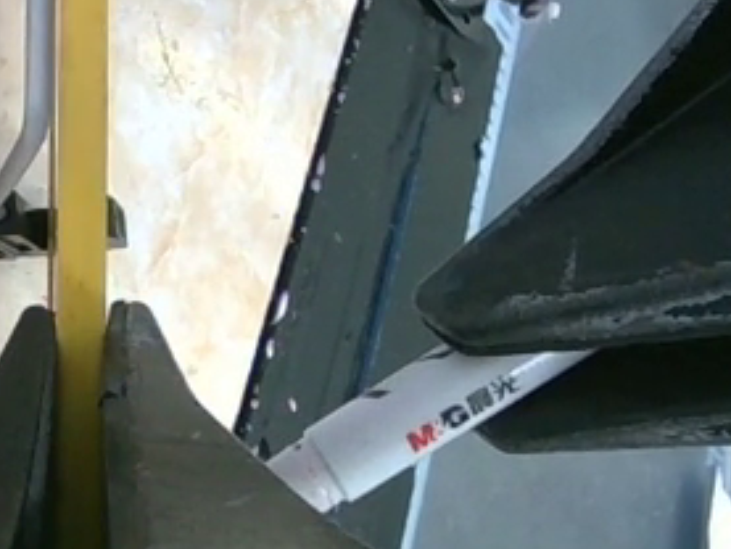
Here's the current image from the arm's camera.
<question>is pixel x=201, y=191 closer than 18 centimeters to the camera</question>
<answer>No.</answer>
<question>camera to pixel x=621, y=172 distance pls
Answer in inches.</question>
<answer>5.9 inches.</answer>
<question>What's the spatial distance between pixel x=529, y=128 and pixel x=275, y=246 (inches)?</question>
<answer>9.5 inches.</answer>
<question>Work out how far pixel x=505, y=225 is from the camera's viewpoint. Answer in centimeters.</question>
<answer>14.9 centimeters.</answer>
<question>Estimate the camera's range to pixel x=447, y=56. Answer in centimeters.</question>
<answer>59.0 centimeters.</answer>
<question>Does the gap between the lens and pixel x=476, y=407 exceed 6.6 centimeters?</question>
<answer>Yes.</answer>
